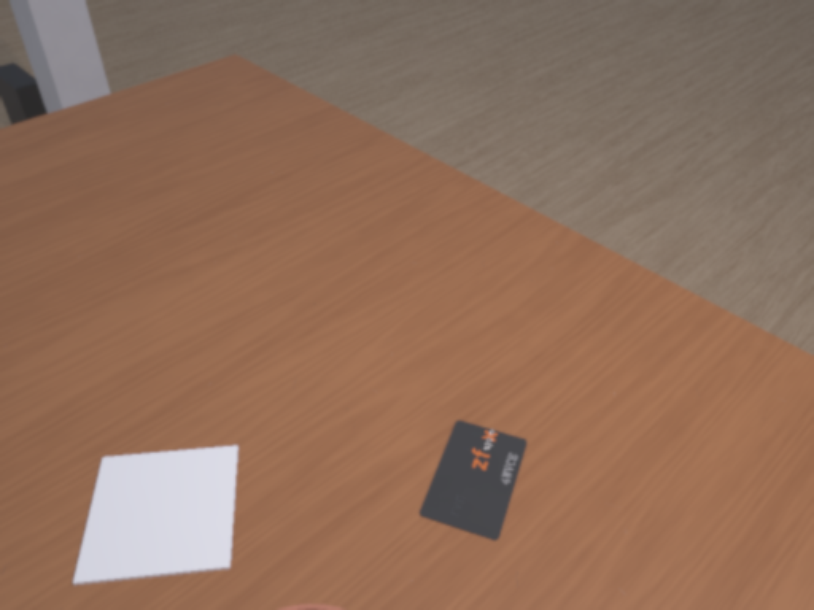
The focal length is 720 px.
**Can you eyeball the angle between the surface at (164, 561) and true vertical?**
90°

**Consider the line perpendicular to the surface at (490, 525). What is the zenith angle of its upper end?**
0°

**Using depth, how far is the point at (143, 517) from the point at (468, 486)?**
21.3 cm

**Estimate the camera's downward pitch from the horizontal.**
42°

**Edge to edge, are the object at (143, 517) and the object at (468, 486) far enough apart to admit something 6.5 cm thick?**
yes

